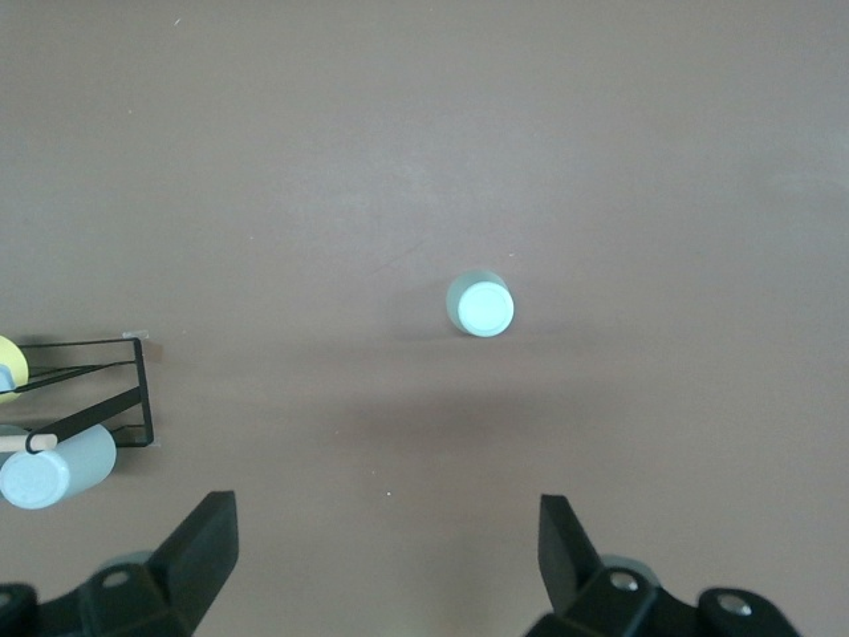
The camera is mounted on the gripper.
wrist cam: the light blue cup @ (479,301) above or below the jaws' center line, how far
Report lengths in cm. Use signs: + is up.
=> 3.8
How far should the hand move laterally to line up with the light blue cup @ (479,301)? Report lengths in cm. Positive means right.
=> 6.5
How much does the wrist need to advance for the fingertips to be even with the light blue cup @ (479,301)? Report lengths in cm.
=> 35.4
